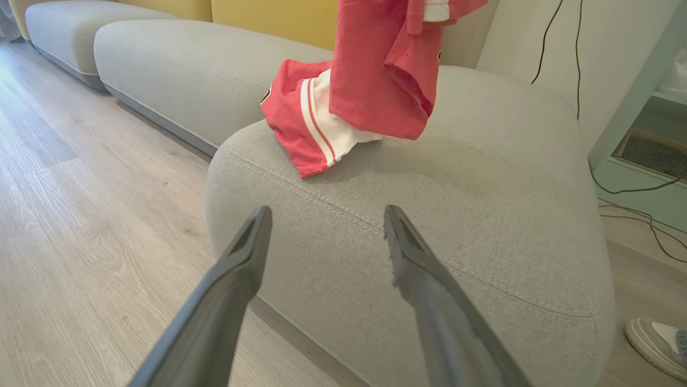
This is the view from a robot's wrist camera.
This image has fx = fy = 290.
Prompt: how about the grey seat at 487,184, is it farther than 0.3 m from the camera
Return a boolean.
Response: True

Prompt: how about point 220,292, is it farther than 0.033 m from the camera
Return a boolean.
Response: True

Prompt: how about point 197,40, is it farther than 0.5 m from the camera
Return a boolean.
Response: True

Prompt: how about point 396,114, is it farther than 0.7 m from the camera
Return a boolean.
Response: False

Prompt: how about point 289,210, is it farther than 0.7 m from the camera
Return a boolean.
Response: False

Prompt: how about point 167,239, is it farther than 0.3 m from the camera
Return a boolean.
Response: True

